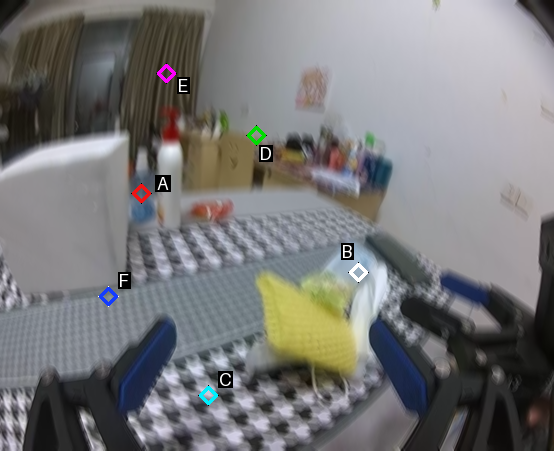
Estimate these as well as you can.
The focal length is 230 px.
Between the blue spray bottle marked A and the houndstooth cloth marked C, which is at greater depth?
I'd go with the blue spray bottle.
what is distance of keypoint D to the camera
Keypoint D sits about 207.0 cm away.
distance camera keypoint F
Maybe 21.0 cm.
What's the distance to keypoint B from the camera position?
Keypoint B sits about 25.1 cm away.
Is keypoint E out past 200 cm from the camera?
yep
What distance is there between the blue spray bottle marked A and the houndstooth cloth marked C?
Close to 34.4 cm.
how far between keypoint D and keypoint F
207.5 cm or so.
